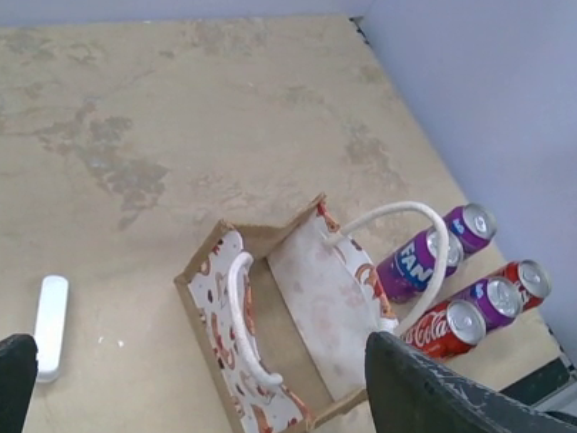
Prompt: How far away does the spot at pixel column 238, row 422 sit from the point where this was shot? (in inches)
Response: Approx. 22.9 inches

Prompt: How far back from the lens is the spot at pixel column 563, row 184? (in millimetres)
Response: Approx. 873 millimetres

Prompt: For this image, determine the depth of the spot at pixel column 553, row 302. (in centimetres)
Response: Approx. 91.5 centimetres

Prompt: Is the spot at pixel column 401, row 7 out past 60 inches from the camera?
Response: No

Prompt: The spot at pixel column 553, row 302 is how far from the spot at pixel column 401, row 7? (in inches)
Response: Approx. 22.7 inches

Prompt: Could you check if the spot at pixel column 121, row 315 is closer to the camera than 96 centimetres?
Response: Yes

